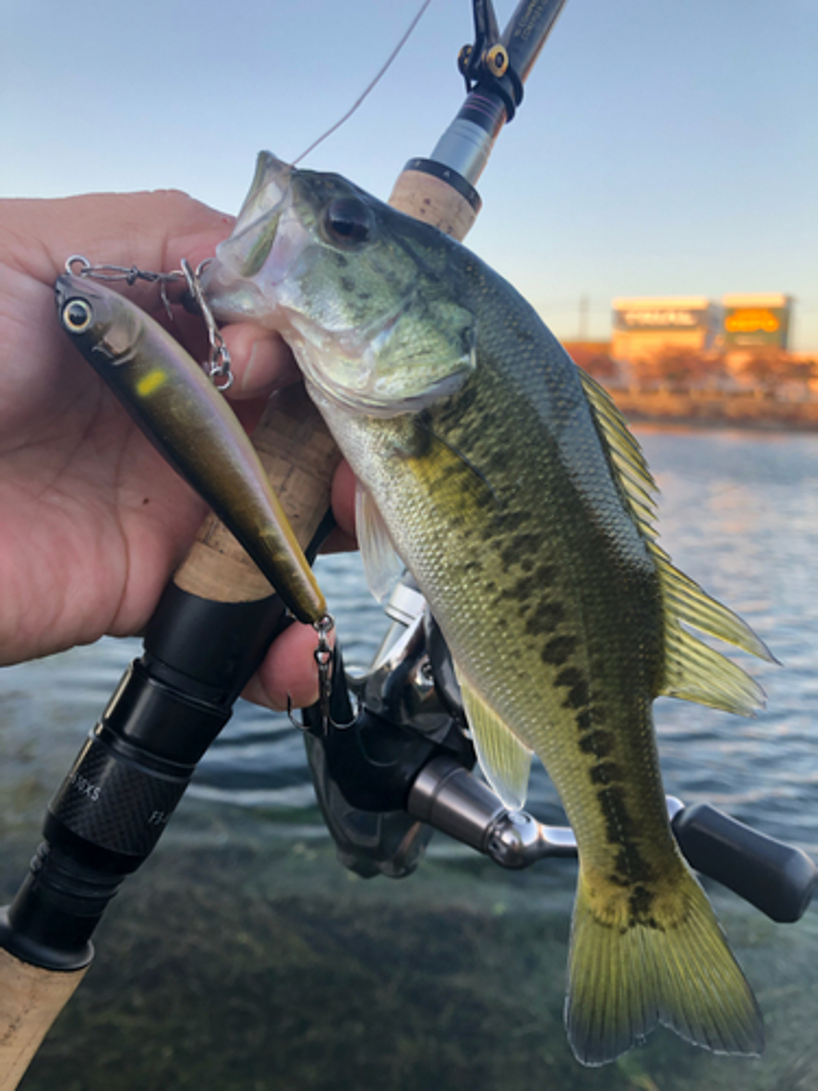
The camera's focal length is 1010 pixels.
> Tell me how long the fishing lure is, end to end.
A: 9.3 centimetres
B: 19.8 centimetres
A: 9.3 centimetres
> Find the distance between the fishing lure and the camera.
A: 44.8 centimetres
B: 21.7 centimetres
B: 21.7 centimetres
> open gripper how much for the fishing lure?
1.7 centimetres.
